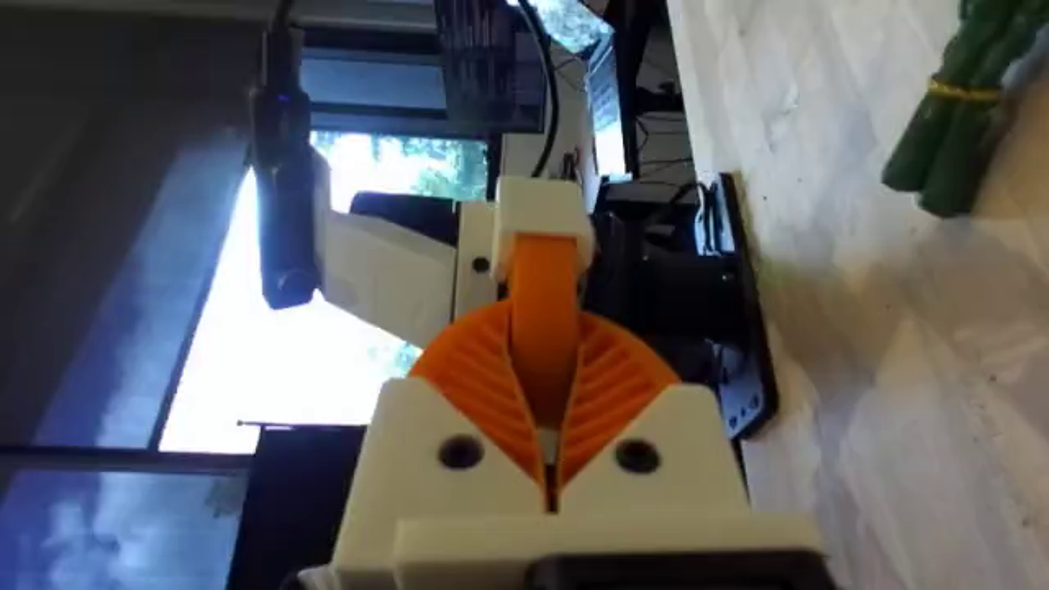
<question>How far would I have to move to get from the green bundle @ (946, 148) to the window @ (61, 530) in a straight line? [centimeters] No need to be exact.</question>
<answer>roughly 281 centimetres</answer>
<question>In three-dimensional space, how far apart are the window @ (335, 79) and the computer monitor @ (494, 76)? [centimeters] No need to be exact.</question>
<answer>roughly 147 centimetres</answer>
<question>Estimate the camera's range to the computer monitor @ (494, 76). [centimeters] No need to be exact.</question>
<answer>roughly 195 centimetres</answer>
